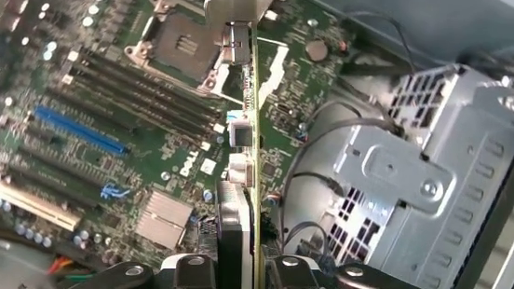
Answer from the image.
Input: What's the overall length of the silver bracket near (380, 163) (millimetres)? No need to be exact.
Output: 86
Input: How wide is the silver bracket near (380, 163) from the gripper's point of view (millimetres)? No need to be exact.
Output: 50
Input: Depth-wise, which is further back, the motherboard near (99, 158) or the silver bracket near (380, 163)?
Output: motherboard
